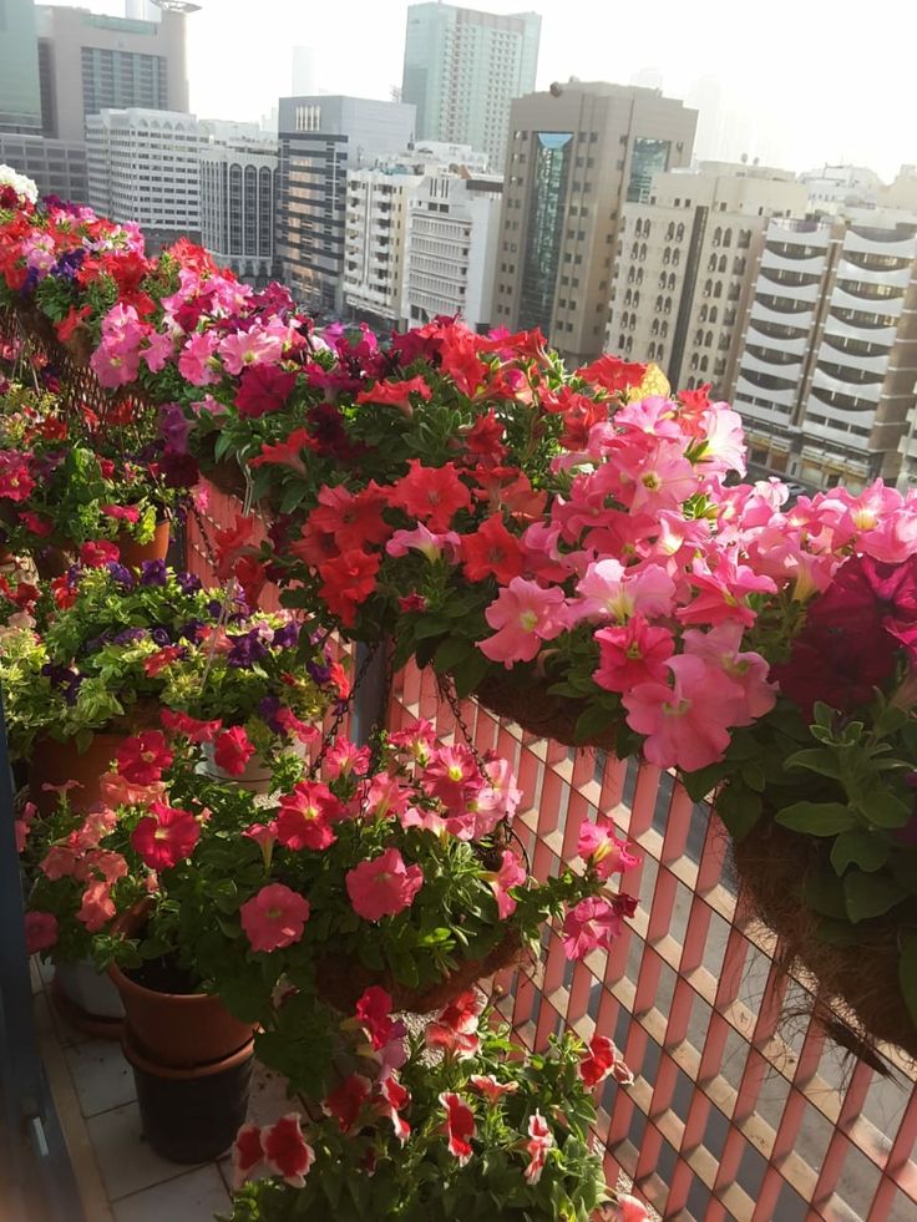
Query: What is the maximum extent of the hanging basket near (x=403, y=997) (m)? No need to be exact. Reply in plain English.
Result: At full length, the hanging basket near (x=403, y=997) measures close to 0.3 m.
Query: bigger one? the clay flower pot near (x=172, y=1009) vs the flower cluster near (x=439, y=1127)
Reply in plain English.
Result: For the clay flower pot near (x=172, y=1009) versus the flower cluster near (x=439, y=1127), the larger object is the flower cluster.
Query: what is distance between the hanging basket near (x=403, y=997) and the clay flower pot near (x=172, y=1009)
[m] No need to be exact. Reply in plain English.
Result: The hanging basket near (x=403, y=997) and the clay flower pot near (x=172, y=1009) are 0.4 m apart.
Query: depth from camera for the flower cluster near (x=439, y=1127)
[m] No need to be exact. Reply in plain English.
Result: Seen from the camera, the flower cluster near (x=439, y=1127) lies at a depth of 2.0 m.
